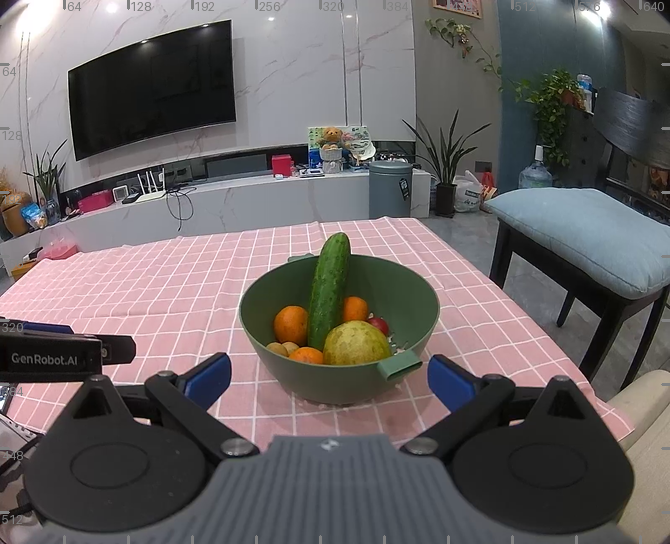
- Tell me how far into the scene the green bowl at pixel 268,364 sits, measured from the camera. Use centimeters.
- 26.1 cm.
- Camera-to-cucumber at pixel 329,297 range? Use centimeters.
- 33.3 cm.
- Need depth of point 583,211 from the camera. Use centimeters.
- 47.5 cm.
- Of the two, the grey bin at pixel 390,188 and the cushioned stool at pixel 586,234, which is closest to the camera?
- The cushioned stool.
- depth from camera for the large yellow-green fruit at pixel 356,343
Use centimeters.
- 25.8 cm.
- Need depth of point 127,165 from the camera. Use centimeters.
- 173.7 cm.
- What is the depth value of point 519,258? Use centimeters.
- 142.7 cm.
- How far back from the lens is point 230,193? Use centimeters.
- 173.5 cm.
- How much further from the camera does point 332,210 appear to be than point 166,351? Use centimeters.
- 152.8 cm.
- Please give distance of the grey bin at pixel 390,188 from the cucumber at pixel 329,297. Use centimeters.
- 143.7 cm.
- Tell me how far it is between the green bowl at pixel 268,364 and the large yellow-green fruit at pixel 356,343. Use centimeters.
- 7.8 cm.
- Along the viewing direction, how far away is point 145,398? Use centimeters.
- 7.2 cm.
